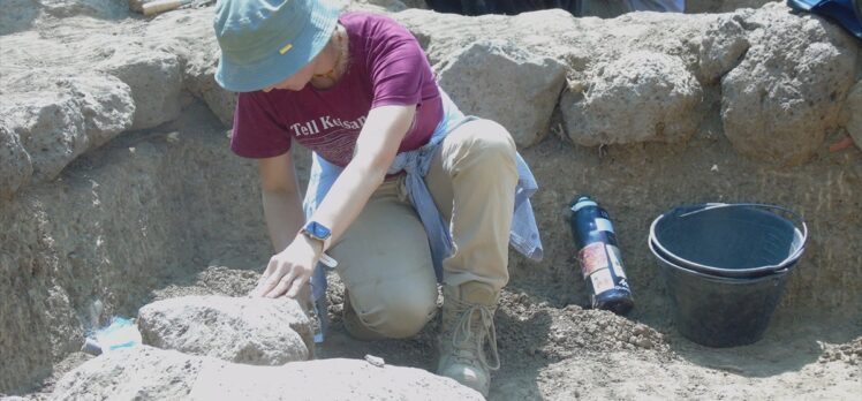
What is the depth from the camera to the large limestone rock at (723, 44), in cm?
432.4
